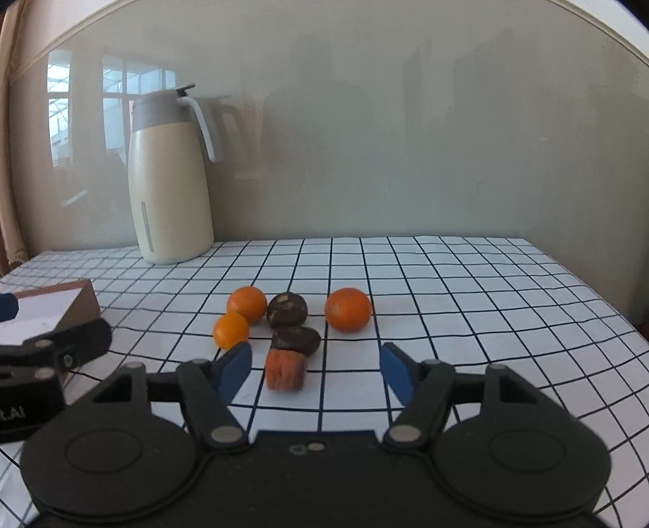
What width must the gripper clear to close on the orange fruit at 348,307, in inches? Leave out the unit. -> 1.7
